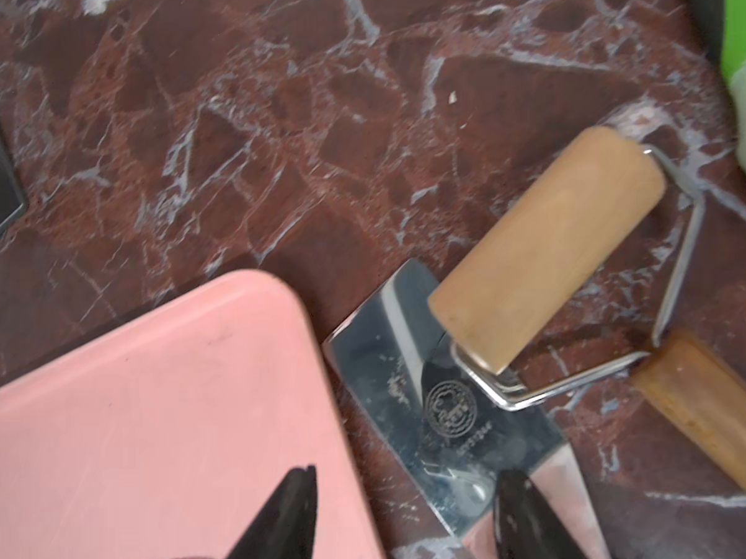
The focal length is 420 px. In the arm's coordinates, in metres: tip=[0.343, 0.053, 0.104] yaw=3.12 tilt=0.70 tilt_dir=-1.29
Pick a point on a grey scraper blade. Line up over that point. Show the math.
Grey scraper blade: at (451, 436)
Spot straight below the gripper: (456, 414)
Offset right in the picture ≈ -0.002 m
Offset up in the picture ≈ -0.009 m
Picture right, in the arm's axes = (cos(yaw), sin(yaw)) = (cos(3.12), sin(3.12)) = (-1.000, 0.022)
Picture up, in the arm's axes = (-sin(yaw), cos(yaw)) = (-0.022, -1.000)
Move = offset right × picture right + offset up × picture up = -0.002 × (-1.000, 0.022) + (-0.009) × (-0.022, -1.000) = (0.002, 0.009) m
Target = tip + move = (0.343, 0.053) + (0.002, 0.009) = (0.345, 0.062) m
Distance to move = √(0.002² + 0.009²) = 0.009 m
Lined up to begin with (within 0.02 m)? 0.009 < 0.02, so yes
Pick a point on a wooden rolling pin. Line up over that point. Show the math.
Wooden rolling pin: at (600, 188)
Spot straight below the gripper: (456, 414)
Offset right in the picture ≈ 0.058 m
Offset up in the picture ≈ 0.081 m
Picture right, in the arm's axes = (cos(yaw), sin(yaw)) = (cos(3.12), sin(3.12)) = (-1.000, 0.022)
Picture up, in the arm's axes = (-sin(yaw), cos(yaw)) = (-0.022, -1.000)
Move = offset right × picture right + offset up × picture up = 0.058 × (-1.000, 0.022) + 0.081 × (-0.022, -1.000) = (-0.060, -0.080) m
Target = tip + move = (0.343, 0.053) + (-0.060, -0.080) = (0.283, -0.027) m
Distance to move = √((-0.060)² + (-0.080)²) = 0.100 m
Lined up to begin with (within 0.02 m)? 0.100 ≥ 0.02, so no
